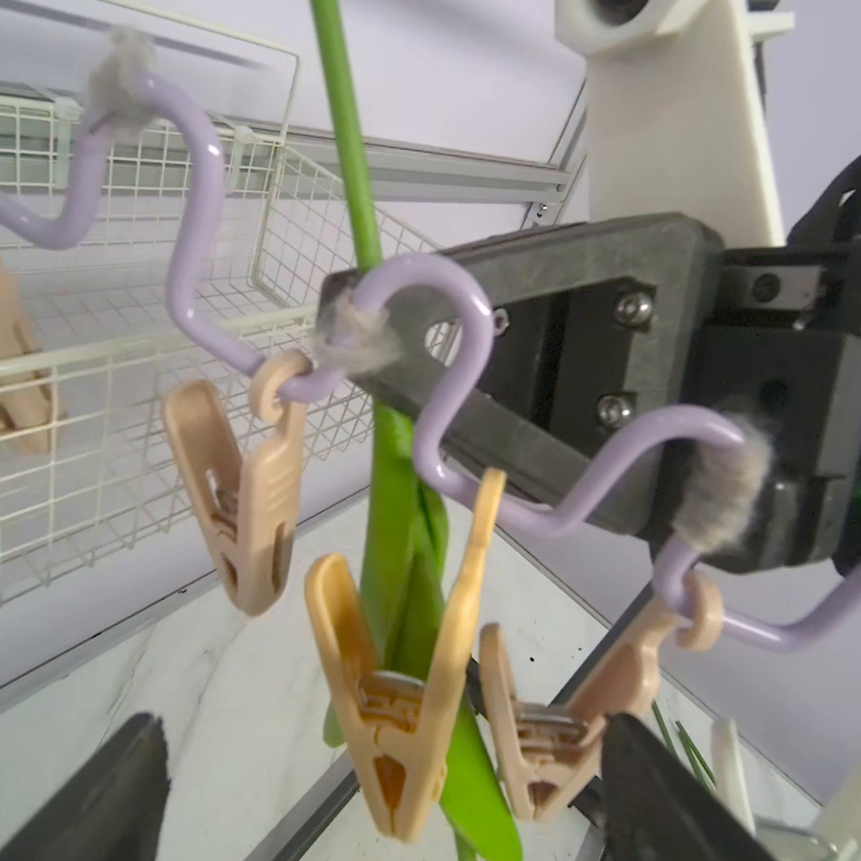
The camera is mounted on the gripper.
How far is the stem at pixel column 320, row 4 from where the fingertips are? 4.4 inches
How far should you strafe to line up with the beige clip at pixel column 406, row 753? 0.1 inches to the right
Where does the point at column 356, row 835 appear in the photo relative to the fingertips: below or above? below
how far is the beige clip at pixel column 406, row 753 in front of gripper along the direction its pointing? 0.3 inches
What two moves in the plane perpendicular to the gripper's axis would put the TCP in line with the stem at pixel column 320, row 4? 0.4 inches to the left, 4.0 inches up
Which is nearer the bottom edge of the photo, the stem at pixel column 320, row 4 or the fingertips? the fingertips
